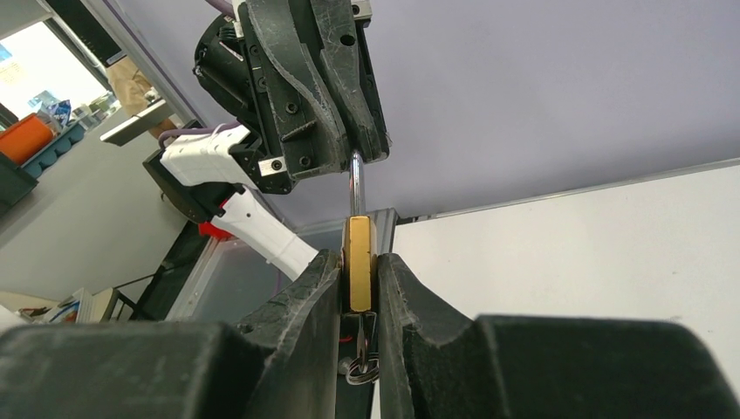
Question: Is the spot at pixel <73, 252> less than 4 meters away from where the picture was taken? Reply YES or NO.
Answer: YES

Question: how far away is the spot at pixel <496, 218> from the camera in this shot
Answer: about 0.74 meters

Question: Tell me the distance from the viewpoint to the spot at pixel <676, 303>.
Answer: about 0.51 meters

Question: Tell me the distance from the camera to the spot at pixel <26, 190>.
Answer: about 1.84 meters

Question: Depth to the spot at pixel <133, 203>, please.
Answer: about 2.41 meters

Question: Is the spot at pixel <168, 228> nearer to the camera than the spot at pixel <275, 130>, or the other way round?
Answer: the spot at pixel <275, 130>

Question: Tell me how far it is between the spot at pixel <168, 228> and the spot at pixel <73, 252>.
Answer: about 0.64 meters

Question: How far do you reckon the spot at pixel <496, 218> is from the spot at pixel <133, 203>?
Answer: about 2.42 meters

